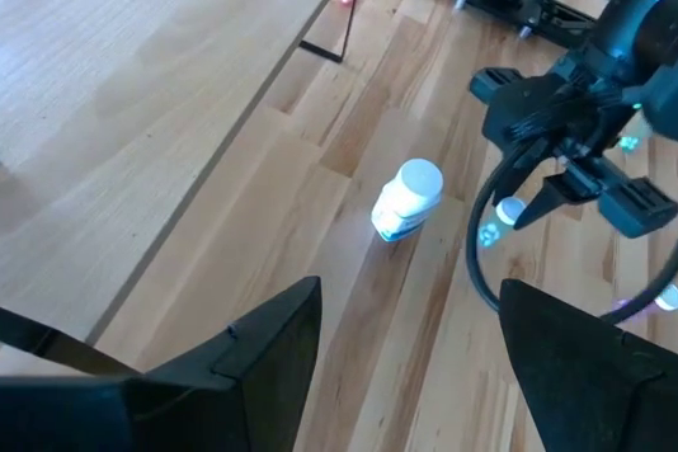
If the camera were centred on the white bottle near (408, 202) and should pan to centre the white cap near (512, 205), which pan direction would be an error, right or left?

Left.

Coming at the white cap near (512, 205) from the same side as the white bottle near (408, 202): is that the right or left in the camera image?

Left.

